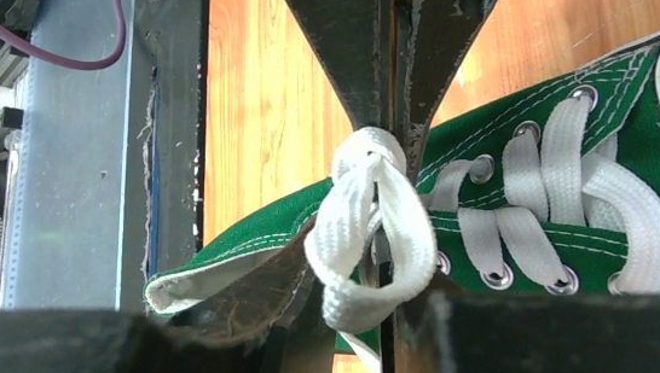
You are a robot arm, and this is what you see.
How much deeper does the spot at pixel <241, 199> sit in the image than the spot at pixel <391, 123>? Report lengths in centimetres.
Just about 20.6 centimetres.
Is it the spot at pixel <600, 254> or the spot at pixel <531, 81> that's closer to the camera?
The spot at pixel <600, 254> is closer.
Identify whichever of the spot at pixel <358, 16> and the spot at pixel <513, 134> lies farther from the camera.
My answer is the spot at pixel <513, 134>.
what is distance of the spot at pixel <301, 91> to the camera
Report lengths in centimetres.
Depth: 29.1 centimetres.
